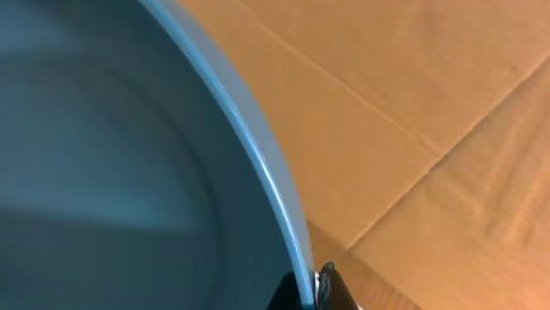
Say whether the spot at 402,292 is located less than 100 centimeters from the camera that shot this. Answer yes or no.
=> yes
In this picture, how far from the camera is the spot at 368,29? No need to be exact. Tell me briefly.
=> Depth: 34 centimeters.
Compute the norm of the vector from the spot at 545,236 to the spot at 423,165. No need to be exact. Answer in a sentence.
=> I get 12 centimeters.
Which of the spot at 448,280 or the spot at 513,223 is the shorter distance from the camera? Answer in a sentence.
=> Pretty sure it's the spot at 513,223.
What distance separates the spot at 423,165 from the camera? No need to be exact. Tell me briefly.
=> Roughly 38 centimeters from the viewpoint.
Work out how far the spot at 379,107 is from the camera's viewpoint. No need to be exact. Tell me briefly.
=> 37 centimeters, roughly.
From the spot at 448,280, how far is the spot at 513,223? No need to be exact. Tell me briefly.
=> About 10 centimeters.
